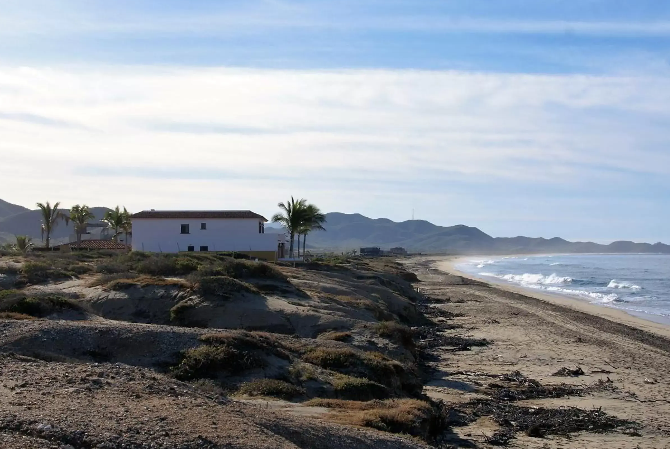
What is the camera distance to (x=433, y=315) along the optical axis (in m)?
34.7

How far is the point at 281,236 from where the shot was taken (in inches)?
2335

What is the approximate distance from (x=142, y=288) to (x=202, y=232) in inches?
1109

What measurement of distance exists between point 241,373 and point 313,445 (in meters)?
4.84

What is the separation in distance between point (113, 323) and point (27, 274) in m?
13.9

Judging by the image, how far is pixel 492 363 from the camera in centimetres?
2094

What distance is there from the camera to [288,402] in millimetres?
11092

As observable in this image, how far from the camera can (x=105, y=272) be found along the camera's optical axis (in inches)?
1097

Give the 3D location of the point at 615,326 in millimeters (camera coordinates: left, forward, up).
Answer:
(-12016, 31269, -4379)

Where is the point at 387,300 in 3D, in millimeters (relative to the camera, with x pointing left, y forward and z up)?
(-2369, 32770, -3419)

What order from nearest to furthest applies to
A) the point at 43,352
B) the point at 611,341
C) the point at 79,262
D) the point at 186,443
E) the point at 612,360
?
the point at 186,443, the point at 43,352, the point at 612,360, the point at 611,341, the point at 79,262

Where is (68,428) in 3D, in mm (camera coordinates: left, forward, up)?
(2485, 6715, -1903)

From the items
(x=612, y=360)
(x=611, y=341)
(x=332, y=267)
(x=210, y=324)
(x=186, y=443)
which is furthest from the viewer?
(x=332, y=267)

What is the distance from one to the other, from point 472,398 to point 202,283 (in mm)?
8471

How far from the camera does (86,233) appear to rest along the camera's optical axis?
211 ft

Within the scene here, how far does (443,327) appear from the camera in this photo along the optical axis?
29846mm

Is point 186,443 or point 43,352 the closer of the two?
point 186,443

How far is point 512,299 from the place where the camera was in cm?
4463

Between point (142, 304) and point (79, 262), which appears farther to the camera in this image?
point (79, 262)

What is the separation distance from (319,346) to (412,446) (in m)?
6.87

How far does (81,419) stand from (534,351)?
19.0 m

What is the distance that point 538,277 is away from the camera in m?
75.8

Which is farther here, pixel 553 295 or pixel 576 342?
pixel 553 295
